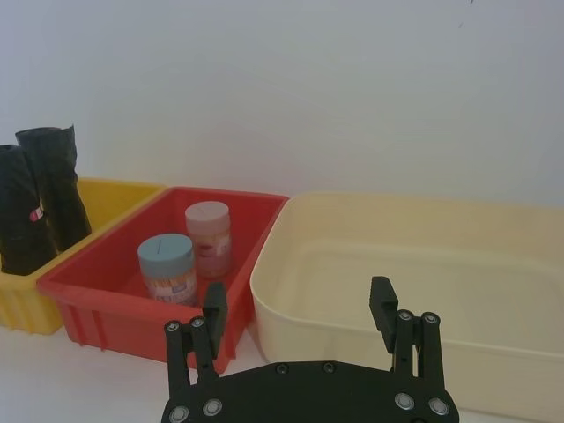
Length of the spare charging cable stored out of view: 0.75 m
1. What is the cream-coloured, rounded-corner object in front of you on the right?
An empty plastic bin
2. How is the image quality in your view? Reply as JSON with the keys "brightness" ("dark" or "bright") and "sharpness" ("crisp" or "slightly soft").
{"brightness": "bright", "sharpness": "slightly soft"}
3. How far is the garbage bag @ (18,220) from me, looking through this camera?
Roughly 330 millimeters from the viewpoint.
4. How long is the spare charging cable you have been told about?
0.75 m
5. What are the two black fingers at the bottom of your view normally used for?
They are used for gripping and picking up objects.
